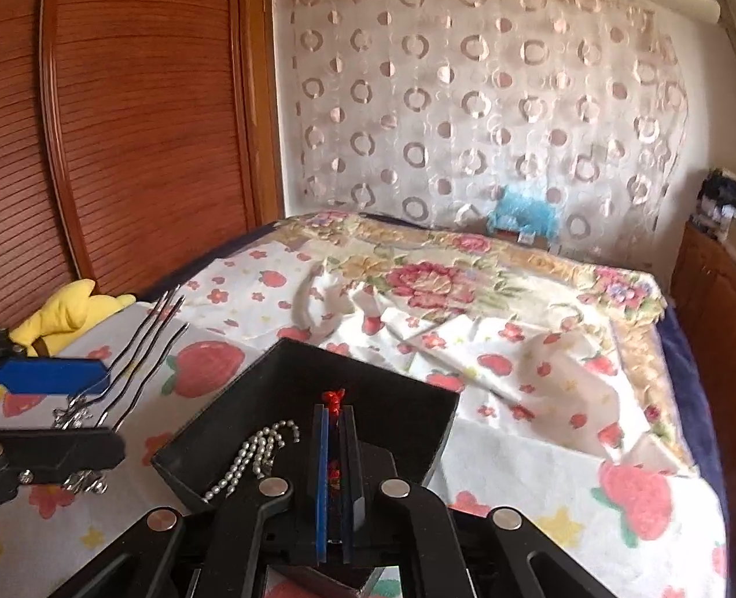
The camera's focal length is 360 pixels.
[request] Which one is closer to the lens, the spot at pixel x=207, y=426 or the yellow plush toy at x=68, y=309, in this image?
[A] the yellow plush toy at x=68, y=309
[B] the spot at pixel x=207, y=426
[reply] B
[request] Which has the larger depth value, the box at x=409, y=396 or the spot at pixel x=497, y=140?
[A] the box at x=409, y=396
[B] the spot at pixel x=497, y=140
[reply] B
[request] The spot at pixel x=360, y=222 is it farther from camera than the spot at pixel x=107, y=479?
[A] Yes
[B] No
[reply] A
[request] How far from the box at x=409, y=396 is the yellow plush toy at x=68, y=309?
[A] 14.4cm
[B] 29.7cm
[C] 61.3cm
[reply] C
[request] dist the spot at pixel x=107, y=479 to the spot at pixel x=360, y=222?
[A] 127.7cm
[B] 67.6cm
[reply] A
[request] Where along the depth axis is the spot at pixel x=582, y=222, counting from the camera?
[A] 163.3cm
[B] 94.2cm
[reply] A
[request] Estimate, in the real 3D scene, the distance from the spot at pixel x=207, y=426 to the spot at pixel x=257, y=322.
[A] 29.3cm
[B] 13.7cm
[C] 62.6cm
[reply] C
[request] Find the distance between the spot at pixel x=480, y=81 and the camera.
[A] 90.9cm
[B] 154.0cm
[C] 261.2cm
[reply] B
